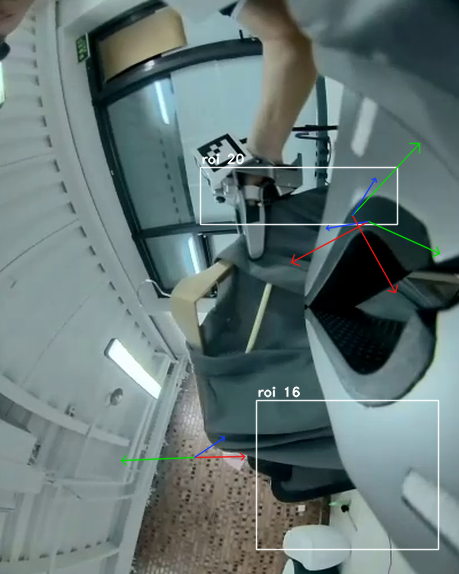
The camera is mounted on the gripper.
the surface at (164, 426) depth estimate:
2.02 m
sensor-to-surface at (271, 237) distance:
0.26 m
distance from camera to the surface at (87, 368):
1.40 m
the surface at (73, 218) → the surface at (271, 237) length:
2.06 m
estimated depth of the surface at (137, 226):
1.91 m
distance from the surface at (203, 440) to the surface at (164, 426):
0.63 m
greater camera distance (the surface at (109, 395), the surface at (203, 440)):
the surface at (203, 440)
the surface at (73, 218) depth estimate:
1.35 m
